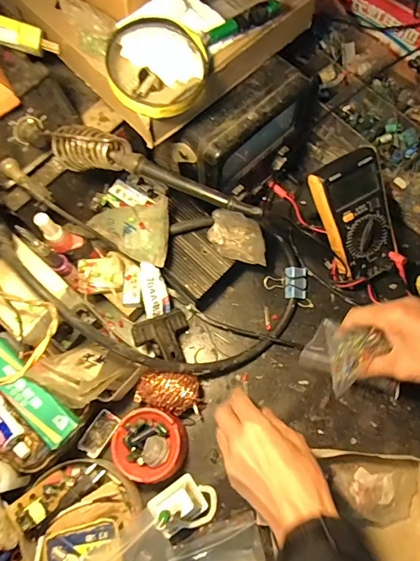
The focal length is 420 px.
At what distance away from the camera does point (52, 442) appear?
439 millimetres

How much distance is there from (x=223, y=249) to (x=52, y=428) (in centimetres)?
27.9

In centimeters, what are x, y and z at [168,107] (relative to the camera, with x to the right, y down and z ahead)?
(-3.8, -15.8, 38.2)

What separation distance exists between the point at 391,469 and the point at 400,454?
0.025m

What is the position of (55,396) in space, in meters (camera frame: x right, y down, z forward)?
(-0.169, 0.127, 0.455)

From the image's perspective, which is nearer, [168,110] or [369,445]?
[168,110]

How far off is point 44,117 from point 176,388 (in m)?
0.335

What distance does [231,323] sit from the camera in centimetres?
56.6

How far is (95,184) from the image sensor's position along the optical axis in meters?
0.543

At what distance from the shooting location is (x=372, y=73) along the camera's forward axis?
562 mm

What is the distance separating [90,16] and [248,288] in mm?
361

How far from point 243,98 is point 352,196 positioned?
6.96 inches

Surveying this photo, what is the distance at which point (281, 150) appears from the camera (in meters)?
0.551

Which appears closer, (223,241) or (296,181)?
(223,241)

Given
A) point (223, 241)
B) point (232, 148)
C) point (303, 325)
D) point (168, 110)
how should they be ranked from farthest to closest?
point (303, 325), point (223, 241), point (232, 148), point (168, 110)

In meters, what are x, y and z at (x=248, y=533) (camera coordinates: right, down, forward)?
(0.044, 0.288, 0.476)

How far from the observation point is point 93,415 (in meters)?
0.484

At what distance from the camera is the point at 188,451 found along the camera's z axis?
0.508m

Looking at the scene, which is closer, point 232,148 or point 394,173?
point 232,148

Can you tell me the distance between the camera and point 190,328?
56.3cm

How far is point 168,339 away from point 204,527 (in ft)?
0.717

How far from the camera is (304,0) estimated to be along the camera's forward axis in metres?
0.450

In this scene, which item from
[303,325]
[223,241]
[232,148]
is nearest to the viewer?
[232,148]
